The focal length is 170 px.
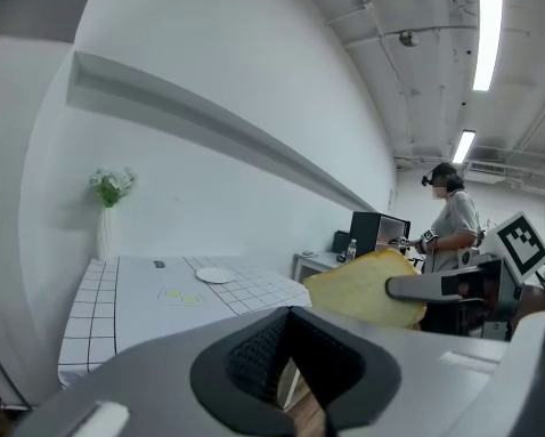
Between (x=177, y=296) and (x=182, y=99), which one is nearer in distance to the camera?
(x=177, y=296)

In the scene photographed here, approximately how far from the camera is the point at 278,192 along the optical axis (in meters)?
1.202

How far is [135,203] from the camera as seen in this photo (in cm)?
64.3

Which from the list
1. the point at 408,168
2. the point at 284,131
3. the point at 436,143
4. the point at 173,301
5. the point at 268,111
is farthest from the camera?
the point at 408,168

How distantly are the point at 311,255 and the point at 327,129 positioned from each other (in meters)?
1.083

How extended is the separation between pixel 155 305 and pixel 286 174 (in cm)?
108.9

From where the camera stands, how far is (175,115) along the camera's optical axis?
68.5 centimetres

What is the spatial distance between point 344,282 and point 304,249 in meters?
1.371

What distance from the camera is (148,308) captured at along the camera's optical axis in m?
0.364

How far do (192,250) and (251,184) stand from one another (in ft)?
1.660

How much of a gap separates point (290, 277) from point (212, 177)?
1030 mm

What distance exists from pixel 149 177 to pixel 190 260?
1.389 feet

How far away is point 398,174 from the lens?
3.905 meters

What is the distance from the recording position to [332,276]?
202mm

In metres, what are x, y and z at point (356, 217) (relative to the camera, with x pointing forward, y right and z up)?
(1.492, 0.781, 0.015)

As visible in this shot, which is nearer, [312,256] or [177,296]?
[177,296]

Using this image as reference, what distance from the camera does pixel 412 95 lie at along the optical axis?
1.781m

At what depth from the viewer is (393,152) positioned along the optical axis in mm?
3408

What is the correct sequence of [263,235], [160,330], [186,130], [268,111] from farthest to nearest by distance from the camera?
1. [263,235]
2. [268,111]
3. [186,130]
4. [160,330]

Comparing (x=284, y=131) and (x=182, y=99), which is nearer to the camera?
(x=182, y=99)

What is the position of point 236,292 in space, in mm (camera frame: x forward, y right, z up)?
(575, -130, -259)

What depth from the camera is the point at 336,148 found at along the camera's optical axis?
1417 millimetres

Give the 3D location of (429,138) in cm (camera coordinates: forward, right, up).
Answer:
(249.3, 311.8, 167.8)
